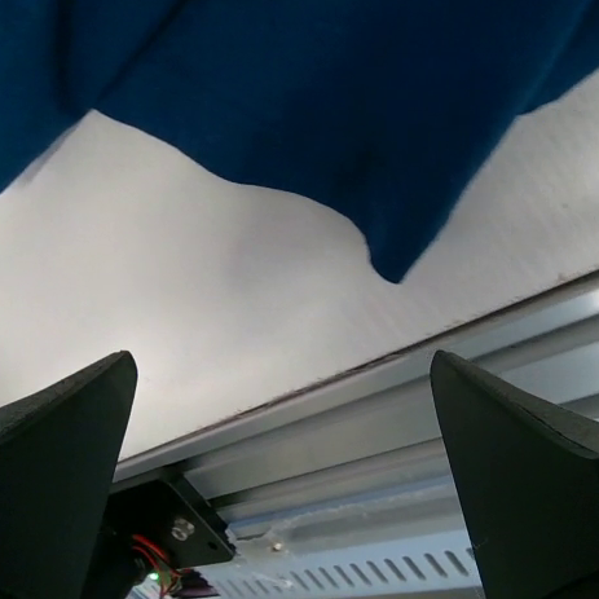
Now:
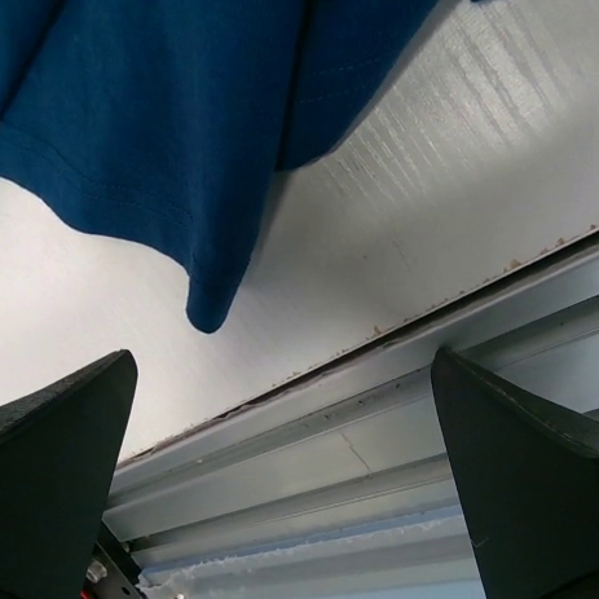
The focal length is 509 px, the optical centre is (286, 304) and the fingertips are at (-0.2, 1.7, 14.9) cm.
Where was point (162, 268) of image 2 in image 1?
[329, 219]
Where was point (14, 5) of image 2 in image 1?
out of view
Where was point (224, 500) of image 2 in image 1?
[325, 454]
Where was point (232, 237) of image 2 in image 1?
[441, 182]
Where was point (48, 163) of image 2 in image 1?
[198, 107]
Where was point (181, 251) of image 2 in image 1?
[354, 203]
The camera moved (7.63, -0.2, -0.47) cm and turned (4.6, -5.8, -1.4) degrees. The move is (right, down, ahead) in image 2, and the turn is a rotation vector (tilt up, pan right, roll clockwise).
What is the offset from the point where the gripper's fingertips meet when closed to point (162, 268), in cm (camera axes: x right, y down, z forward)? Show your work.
Match in image 1: (329, 219)
Lens distortion: small
Corrected for the turn = (329, 219) rotated by (-4.6, 5.8, 1.4) degrees = (382, 261)
Shift in x = 382 − 162 = 220 px
Pixels from centre = 382 − 286 = 96 px
Depth = (focal length × move right − pixels from centre × move ahead) / shift = (509 × 7.63 − 96 × (-0.47)) / 220 = (3883.67 − (-45.12)) / 220 = 3928.79 / 220 = 17.9 cm
Right of the camera = (x − centre x) × depth / focal length = (162 − 286) × 17.9 / 509 = -4.4 cm
Down from the camera = (y − centre y) × depth / focal length = (268 − 304) × 17.9 / 509 = -1.3 cm
Offset = (right, down, depth) − fingertips = (-4.4, -1.3, 17.9) − (-0.2, 1.7, 14.9) = (-4.2, -3.0, 3.0) cm
Between the fingers? no
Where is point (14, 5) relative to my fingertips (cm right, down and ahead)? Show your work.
Match in image 1: out of view, so can't triangulate
Estimated depth ≈ 15.8 cm
Right of the camera ≈ -8.6 cm
Down from the camera ≈ -9.4 cm
Offset = (right, down, depth) − fingertips = (-8.6, -9.4, 15.8) − (-0.2, 1.7, 14.9) = (-8.4, -11.1, 0.9) cm
Between the fingers? no
